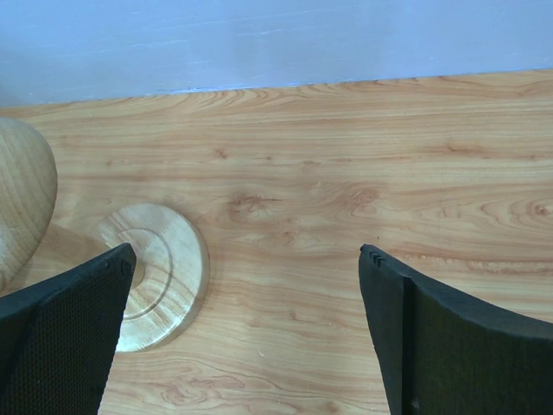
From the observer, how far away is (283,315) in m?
0.353

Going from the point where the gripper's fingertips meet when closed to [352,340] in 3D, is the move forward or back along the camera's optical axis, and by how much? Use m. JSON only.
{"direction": "forward", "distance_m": 0.185}

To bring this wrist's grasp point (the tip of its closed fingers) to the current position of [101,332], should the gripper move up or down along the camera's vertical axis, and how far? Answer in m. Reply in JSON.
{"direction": "down", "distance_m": 0.021}

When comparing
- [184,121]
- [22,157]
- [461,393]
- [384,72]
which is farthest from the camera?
[184,121]

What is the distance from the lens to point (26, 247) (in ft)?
0.611

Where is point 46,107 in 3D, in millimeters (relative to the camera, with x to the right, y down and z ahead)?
(-328, -142, 511)

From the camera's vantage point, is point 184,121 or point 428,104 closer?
point 428,104

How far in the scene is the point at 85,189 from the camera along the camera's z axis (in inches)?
17.71

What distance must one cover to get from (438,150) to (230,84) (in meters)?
0.246

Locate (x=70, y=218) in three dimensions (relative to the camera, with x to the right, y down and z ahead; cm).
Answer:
(-25.1, 1.3, 44.0)

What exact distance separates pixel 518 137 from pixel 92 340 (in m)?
0.400

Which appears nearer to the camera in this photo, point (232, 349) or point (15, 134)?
point (15, 134)

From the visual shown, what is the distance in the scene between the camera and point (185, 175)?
0.428 metres

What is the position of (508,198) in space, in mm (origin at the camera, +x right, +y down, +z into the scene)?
(213, -8, 349)

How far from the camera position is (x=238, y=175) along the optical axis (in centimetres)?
41.4

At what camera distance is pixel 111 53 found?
0.406 meters

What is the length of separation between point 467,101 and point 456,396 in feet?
1.243

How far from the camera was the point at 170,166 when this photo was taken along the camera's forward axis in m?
0.436

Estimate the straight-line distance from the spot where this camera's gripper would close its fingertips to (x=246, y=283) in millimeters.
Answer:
230

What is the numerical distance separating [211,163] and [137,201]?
0.097m

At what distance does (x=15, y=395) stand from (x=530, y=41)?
1.464 ft

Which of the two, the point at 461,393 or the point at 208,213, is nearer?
the point at 461,393

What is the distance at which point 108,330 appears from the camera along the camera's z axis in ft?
0.396

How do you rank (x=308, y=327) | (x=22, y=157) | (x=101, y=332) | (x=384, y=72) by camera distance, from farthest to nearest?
1. (x=384, y=72)
2. (x=308, y=327)
3. (x=22, y=157)
4. (x=101, y=332)

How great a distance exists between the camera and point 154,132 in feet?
1.500

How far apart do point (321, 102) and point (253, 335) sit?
26.1 centimetres

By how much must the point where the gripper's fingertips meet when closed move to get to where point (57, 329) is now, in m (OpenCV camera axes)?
(-0.043, 0.012, -0.059)
